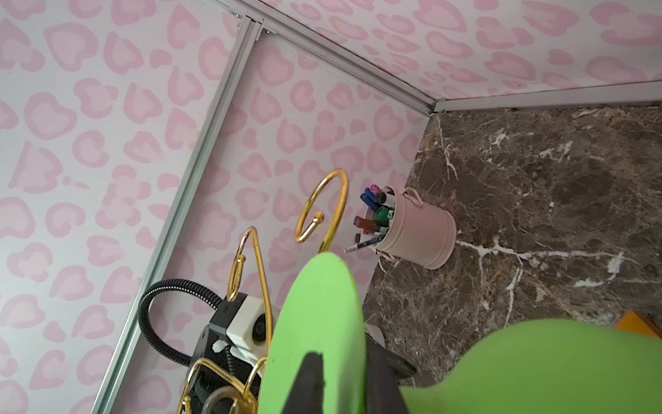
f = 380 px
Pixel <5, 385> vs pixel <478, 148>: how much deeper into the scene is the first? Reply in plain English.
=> Roughly 90 mm.
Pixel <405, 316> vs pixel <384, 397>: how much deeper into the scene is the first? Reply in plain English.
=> Roughly 568 mm.
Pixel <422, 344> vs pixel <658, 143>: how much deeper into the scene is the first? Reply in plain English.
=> Roughly 233 mm.
